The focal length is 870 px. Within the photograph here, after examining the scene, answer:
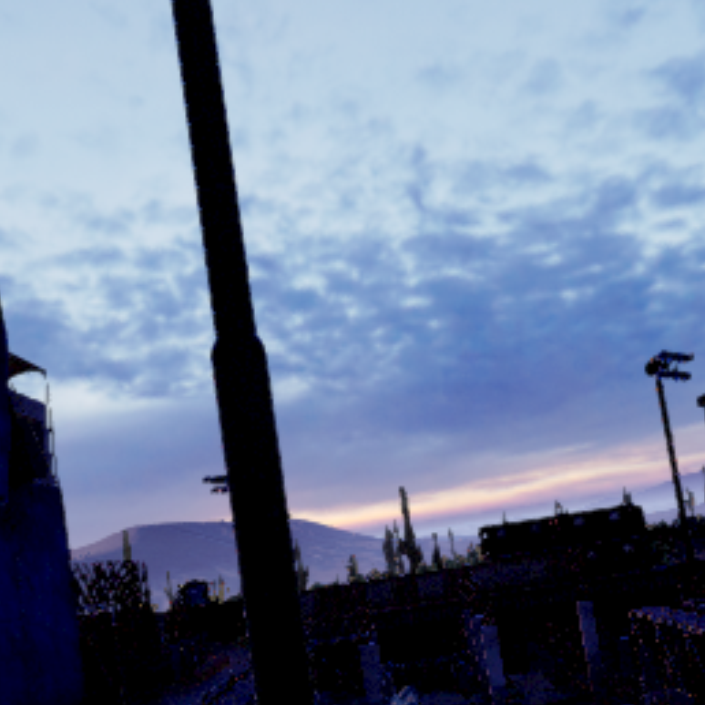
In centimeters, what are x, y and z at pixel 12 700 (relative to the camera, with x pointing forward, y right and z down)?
(2236, -895, 932)

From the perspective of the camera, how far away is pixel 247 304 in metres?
5.46

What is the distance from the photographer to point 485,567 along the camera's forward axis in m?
65.3

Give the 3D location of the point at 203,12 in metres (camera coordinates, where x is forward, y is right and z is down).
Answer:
(5.89, -0.92, -2.08)

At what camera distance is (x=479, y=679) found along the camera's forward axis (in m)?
38.6

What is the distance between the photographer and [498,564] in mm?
65291

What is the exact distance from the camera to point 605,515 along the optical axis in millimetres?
68245

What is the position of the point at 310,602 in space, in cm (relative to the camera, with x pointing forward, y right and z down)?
(6542, -317, 1964)

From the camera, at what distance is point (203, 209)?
18.3ft

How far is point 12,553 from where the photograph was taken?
79.3 feet

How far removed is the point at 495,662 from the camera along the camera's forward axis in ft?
110

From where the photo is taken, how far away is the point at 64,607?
88.2 ft
